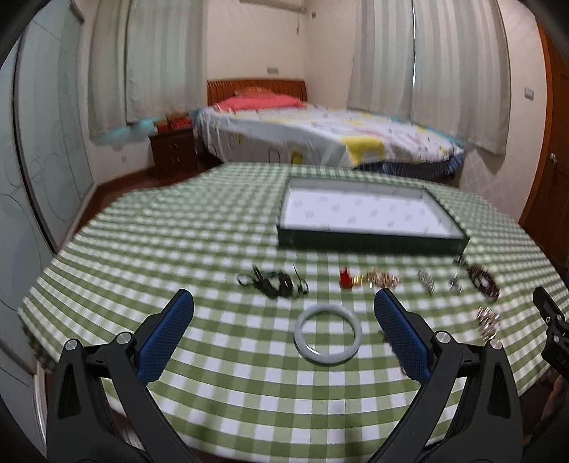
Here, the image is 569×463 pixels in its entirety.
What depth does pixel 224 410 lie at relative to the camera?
131mm

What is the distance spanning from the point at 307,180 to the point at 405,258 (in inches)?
10.49

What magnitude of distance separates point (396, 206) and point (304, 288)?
29.7 cm

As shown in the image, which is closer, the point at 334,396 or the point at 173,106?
the point at 334,396

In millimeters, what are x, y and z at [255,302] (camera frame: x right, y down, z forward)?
(-32, 81, 233)

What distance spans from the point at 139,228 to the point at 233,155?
47.10 inches

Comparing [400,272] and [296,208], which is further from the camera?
[296,208]

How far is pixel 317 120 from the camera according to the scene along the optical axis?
1.038 meters

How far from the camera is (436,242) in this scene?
0.285 m

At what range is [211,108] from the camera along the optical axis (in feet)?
6.602

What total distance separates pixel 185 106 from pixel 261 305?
94.55 inches

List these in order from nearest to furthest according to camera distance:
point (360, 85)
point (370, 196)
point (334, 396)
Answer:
1. point (334, 396)
2. point (370, 196)
3. point (360, 85)

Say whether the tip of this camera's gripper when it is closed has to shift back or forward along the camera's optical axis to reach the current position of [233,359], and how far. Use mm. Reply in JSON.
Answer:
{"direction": "forward", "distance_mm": 44}

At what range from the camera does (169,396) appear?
5.20 inches

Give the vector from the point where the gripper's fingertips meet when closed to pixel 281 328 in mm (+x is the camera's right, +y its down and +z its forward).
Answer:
(-3, 65, 76)

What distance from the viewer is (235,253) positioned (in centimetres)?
30.3

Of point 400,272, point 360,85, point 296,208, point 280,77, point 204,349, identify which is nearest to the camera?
point 204,349

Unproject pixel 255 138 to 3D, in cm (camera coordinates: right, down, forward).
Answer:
(-15.2, -48.4, 108.6)

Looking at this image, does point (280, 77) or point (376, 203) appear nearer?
point (376, 203)

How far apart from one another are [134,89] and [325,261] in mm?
2410

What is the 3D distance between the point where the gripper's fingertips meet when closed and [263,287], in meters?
0.127

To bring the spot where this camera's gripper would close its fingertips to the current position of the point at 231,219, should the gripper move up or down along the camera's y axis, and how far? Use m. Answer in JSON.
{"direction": "up", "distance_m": 0.054}

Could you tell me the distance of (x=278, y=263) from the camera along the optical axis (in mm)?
286

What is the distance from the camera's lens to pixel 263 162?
1090 mm

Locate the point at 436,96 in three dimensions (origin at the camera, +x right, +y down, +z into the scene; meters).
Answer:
(1.235, -1.083, 1.208)

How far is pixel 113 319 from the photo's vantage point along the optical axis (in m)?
0.189

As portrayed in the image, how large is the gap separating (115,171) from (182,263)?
8.012 ft
